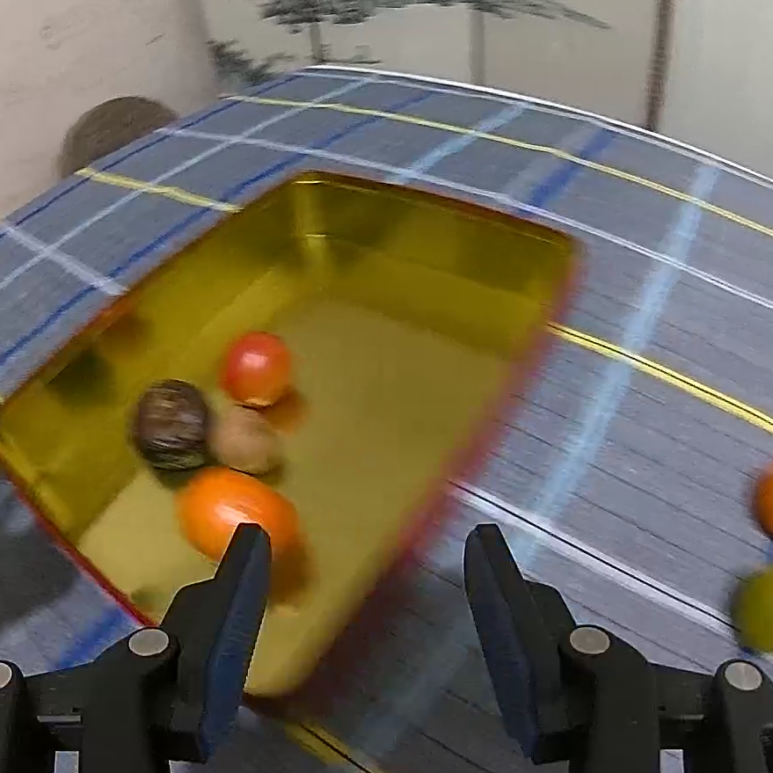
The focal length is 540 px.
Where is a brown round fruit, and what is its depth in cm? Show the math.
Position in the image: (244, 441)
Opposite edges: (211, 430), (280, 449)
Size in pixels = sqrt((280 - 211)^2 + (449 - 430)^2) = 72 px
Actual size: about 2.9 cm
Depth = focal length * actual size / size in pixels = 540 * 2.9 / 72 = 21.8 cm
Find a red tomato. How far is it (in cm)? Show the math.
Position in the image: (259, 359)
Opposite edges: (223, 364), (290, 375)
Size in pixels = sqrt((290 - 223)^2 + (375 - 364)^2) = 68 px
Actual size: about 3.0 cm
Depth = focal length * actual size / size in pixels = 540 * 3.0 / 68 = 23.8 cm
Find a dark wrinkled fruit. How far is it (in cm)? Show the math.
Position in the image: (171, 414)
Opposite edges: (167, 470), (173, 379)
Size in pixels = sqrt((173 - 167)^2 + (470 - 379)^2) = 91 px
Actual size: about 3.9 cm
Depth = focal length * actual size / size in pixels = 540 * 3.9 / 91 = 23.1 cm
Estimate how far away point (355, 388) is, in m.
0.248
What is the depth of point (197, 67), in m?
1.526
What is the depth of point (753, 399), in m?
0.222
